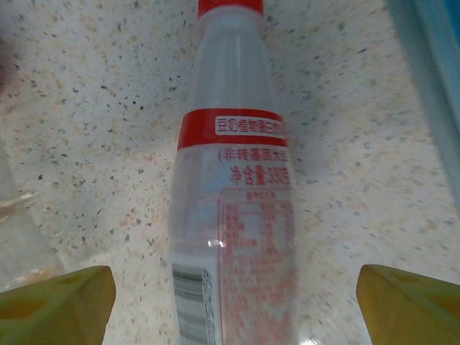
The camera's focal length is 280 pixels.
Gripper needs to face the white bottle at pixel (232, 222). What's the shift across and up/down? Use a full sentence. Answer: To point right at the white bottle at pixel (232, 222), I need to shift 0.00 metres left and 0.02 metres up.
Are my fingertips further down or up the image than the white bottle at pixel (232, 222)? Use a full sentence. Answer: The fingertips are further down in the image.
